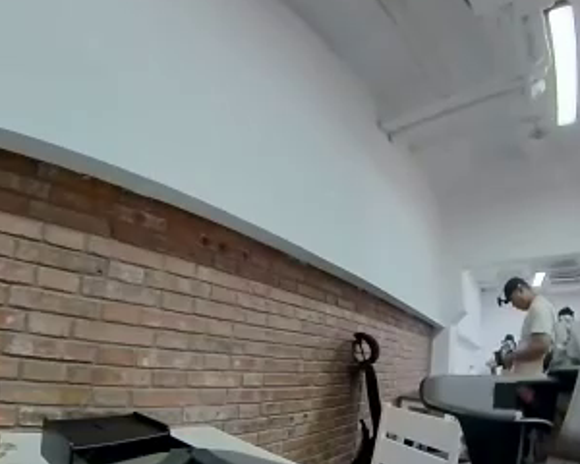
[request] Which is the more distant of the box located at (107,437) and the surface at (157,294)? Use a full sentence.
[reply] Between the box located at (107,437) and the surface at (157,294), the object deeper in the scene is the surface at (157,294).
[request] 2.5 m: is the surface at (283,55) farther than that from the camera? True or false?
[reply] false
